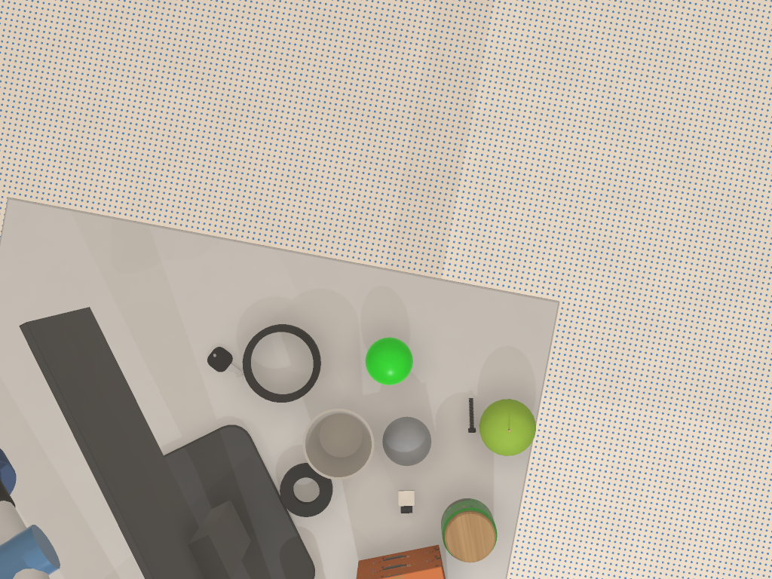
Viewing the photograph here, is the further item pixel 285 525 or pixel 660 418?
pixel 660 418

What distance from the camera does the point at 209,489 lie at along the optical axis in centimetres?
236.0

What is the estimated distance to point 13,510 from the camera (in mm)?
2033

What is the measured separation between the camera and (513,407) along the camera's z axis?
91.08 inches

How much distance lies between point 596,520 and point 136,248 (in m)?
1.146

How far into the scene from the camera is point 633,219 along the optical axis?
3197mm

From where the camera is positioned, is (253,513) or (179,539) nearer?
(179,539)

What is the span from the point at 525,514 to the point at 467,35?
2.569ft

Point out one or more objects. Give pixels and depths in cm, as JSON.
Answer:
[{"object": "plug", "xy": [406, 500], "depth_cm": 236.1}]

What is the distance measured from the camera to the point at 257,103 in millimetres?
3196

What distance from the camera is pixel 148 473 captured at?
2078mm

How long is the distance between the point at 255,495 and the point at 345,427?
136 millimetres

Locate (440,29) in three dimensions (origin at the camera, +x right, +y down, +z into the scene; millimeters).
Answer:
(88, -421, 3190)

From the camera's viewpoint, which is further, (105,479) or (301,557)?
(301,557)

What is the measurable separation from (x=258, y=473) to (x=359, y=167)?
3.093ft

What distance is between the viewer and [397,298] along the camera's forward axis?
2362 millimetres

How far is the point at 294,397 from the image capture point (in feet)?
7.685

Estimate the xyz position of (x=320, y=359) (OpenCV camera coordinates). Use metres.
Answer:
(-0.078, 0.084, 2.341)
